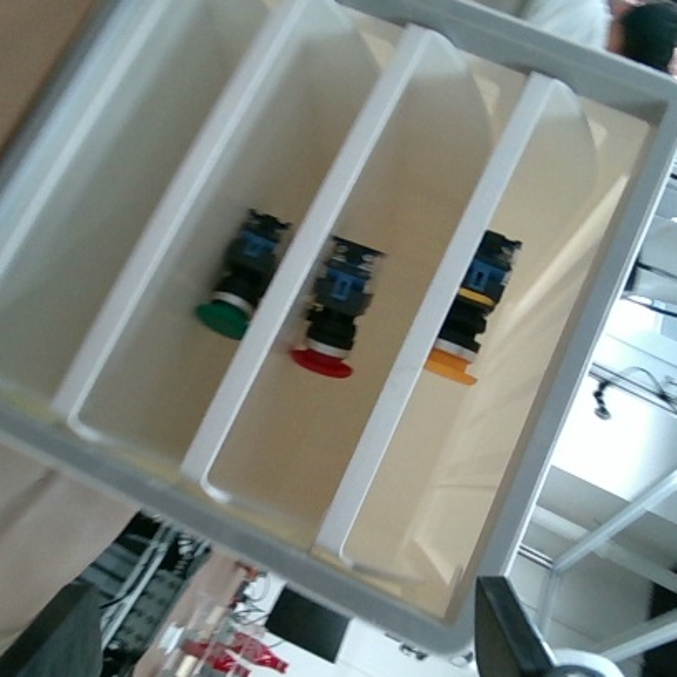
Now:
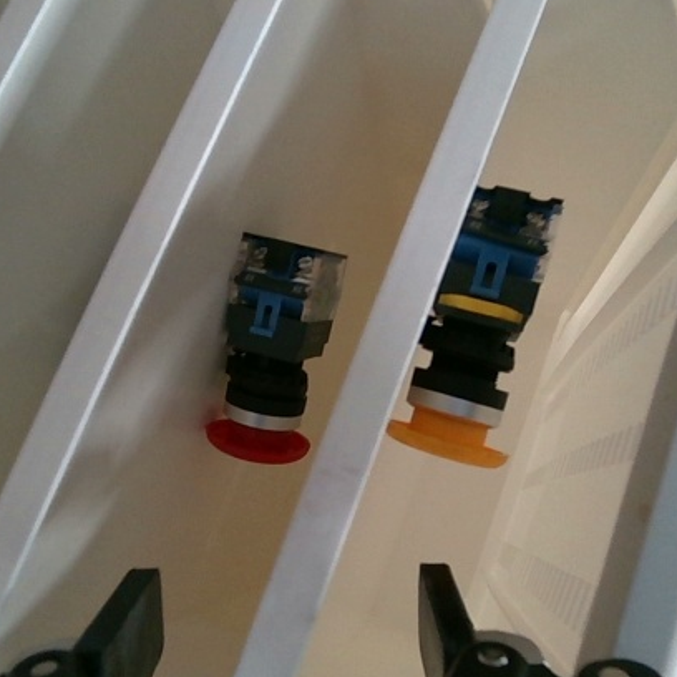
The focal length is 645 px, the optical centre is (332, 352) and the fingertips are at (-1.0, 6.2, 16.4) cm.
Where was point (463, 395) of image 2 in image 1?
[457, 343]
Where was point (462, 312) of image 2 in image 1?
[463, 298]
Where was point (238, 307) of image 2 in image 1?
[324, 280]
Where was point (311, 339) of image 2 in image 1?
[362, 304]
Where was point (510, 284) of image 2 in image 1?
[489, 285]
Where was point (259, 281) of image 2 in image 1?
[340, 266]
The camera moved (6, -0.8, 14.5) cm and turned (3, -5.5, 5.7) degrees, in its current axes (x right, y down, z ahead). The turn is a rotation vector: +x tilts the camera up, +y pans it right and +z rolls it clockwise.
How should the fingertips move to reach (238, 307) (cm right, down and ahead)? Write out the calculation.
Match in image 1: (324, 280)
Lens distortion: small
Corrected for the turn = (324, 280) rotated by (-3, 5.5, -5.7) degrees = (380, 312)
Shift in x = 380 - 238 = 142 px
Pixels from centre = 380 - 332 = 48 px
Depth = (focal length × move right - pixels from centre × move ahead) / shift = (645 × 6 - 48 × 14.5) / 142 = (3870 - 696) / 142 = 3174 / 142 = 22.4 cm
Right of the camera = (x - centre x) × depth / focal length = (238 - 332) × 22.4 / 645 = -3.3 cm
Down from the camera = (y - centre y) × depth / focal length = (307 - 352) × 22.4 / 645 = -1.6 cm
Offset = (right, down, depth) - fingertips = (-3.3, -1.6, 22.4) - (-1.0, 6.2, 16.4) = (-2.3, -7.8, 6.0) cm
Is that point where the fingertips would close? no
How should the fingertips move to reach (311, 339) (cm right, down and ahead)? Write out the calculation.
Match in image 1: (362, 304)
Lens distortion: small
Corrected for the turn = (362, 304) rotated by (-3, 5.5, -5.7) degrees = (421, 332)
Shift in x = 421 - 311 = 110 px
Pixels from centre = 421 - 332 = 89 px
Depth = (focal length × move right - pixels from centre × move ahead) / shift = (645 × 6 - 89 × 14.5) / 110 = (3870 - 1290.5) / 110 = 2579.5 / 110 = 23.4 cm
Right of the camera = (x - centre x) × depth / focal length = (311 - 332) × 23.4 / 645 = -0.8 cm
Down from the camera = (y - centre y) × depth / focal length = (339 - 352) × 23.4 / 645 = -0.5 cm
Offset = (right, down, depth) - fingertips = (-0.8, -0.5, 23.4) - (-1.0, 6.2, 16.4) = (0.2, -6.7, 7.0) cm
Is that point where the fingertips would close? no
